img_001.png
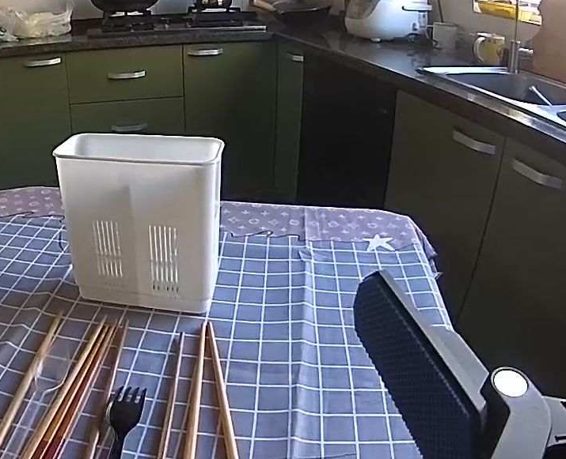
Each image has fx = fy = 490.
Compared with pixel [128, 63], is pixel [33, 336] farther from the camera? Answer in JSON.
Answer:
{"answer": false}
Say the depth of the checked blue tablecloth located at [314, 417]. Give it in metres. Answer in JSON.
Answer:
{"answer_m": 0.360}
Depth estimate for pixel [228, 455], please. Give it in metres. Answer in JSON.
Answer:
{"answer_m": 0.319}
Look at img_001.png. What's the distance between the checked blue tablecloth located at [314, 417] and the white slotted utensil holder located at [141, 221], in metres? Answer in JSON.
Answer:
{"answer_m": 0.219}
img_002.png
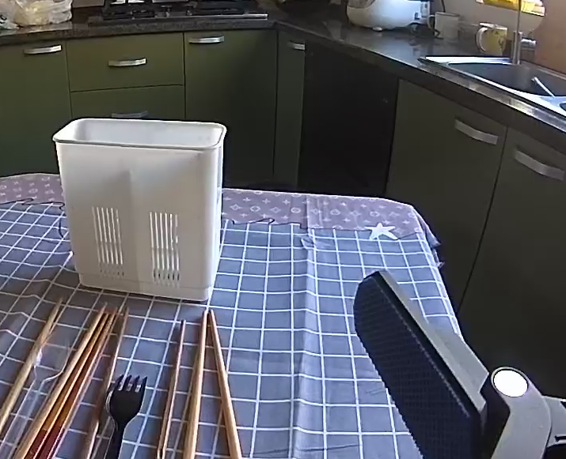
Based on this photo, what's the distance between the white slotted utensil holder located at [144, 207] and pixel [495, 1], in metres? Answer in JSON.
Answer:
{"answer_m": 1.526}
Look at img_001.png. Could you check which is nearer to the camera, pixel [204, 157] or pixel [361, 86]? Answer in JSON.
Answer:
{"answer": "pixel [204, 157]"}
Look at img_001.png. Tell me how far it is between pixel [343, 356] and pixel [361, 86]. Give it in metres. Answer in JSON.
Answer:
{"answer_m": 1.093}
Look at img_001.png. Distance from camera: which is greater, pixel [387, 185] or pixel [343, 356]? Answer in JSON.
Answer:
{"answer": "pixel [387, 185]"}
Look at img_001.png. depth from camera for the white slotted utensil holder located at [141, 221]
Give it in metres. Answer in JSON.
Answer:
{"answer_m": 0.406}
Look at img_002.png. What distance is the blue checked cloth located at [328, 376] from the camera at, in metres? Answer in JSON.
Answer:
{"answer_m": 0.386}
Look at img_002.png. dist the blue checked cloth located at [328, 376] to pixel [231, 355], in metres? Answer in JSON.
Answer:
{"answer_m": 0.082}
